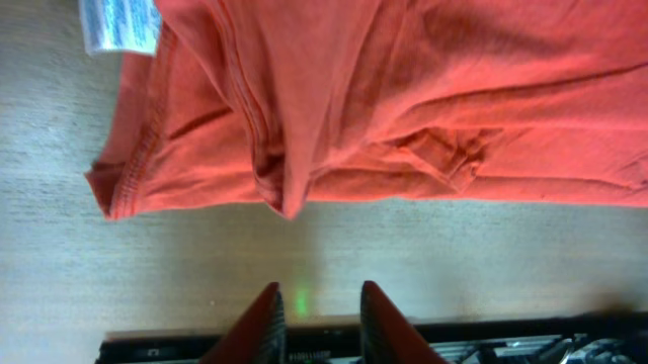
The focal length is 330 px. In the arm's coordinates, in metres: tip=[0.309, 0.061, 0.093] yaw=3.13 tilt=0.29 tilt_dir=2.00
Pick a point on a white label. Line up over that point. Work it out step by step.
White label: at (119, 24)
Spot straight below the gripper: (304, 159)
Gap right in the picture ~ -0.066 m
Gap up in the picture ~ 0.051 m
Picture right, in the arm's axes = (cos(yaw), sin(yaw)) = (cos(3.13), sin(3.13)) = (-1.000, 0.012)
Picture up, in the arm's axes = (-sin(yaw), cos(yaw)) = (-0.012, -1.000)
Move = gap right * picture right + gap up * picture up = -0.066 * (-1.000, 0.012) + 0.051 * (-0.012, -1.000) = (0.065, -0.052) m
Goal = tip + move = (0.309, 0.061) + (0.065, -0.052) = (0.374, 0.009) m
Distance to move = sqrt(0.065**2 + (-0.052)**2) = 0.083 m
Lined up before moving (within 0.02 m)? 0.083 >= 0.02, so no
